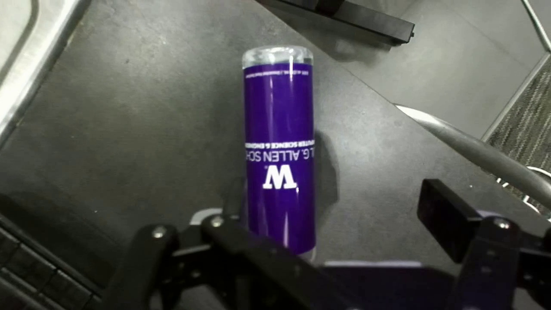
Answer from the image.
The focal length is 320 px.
| nearer item, pixel (363, 60) vs the purple bottle @ (280, 151) | The purple bottle @ (280, 151) |
| depth reading for pixel (120, 247) | 24.5 cm |
| nearest pick (pixel (69, 152), pixel (326, 16)) | Pixel (69, 152) |
| 3D distance between pixel (181, 14) and the purple bottle @ (280, 151) | 13.1 cm |
| pixel (318, 178) depth from viewpoint | 24.6 cm |
